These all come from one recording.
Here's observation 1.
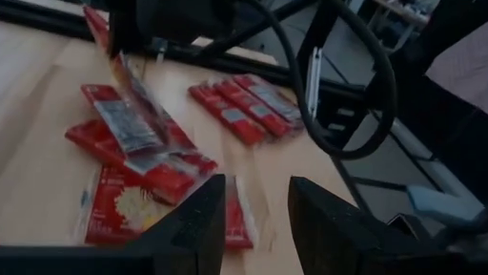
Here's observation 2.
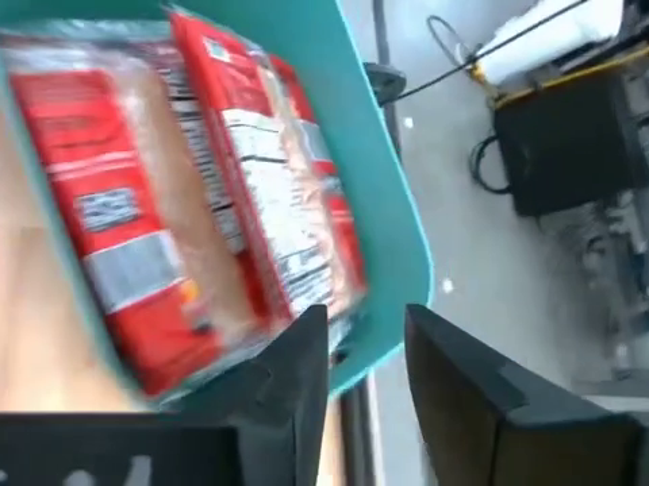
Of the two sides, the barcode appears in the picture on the left.
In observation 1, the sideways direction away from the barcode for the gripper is right.
